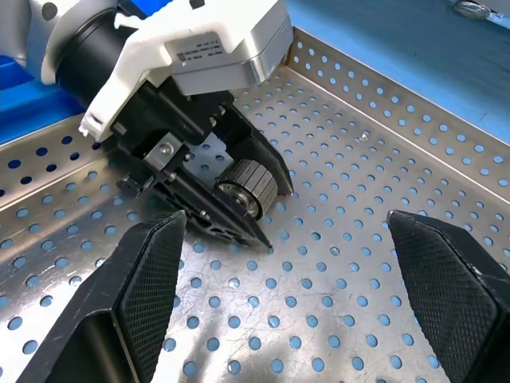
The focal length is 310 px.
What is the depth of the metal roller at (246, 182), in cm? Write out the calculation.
Physical size: about 3.5 cm
Edges: (228, 167), (271, 203)
Size in the image = sqrt((271 - 228)^2 + (203 - 167)^2) = 56 px
Depth = focal length * physical size / size in the image = 310 * 3.5 / 56 = 19.4 cm
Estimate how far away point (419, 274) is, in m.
0.083
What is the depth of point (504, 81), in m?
0.360
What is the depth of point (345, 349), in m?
0.161
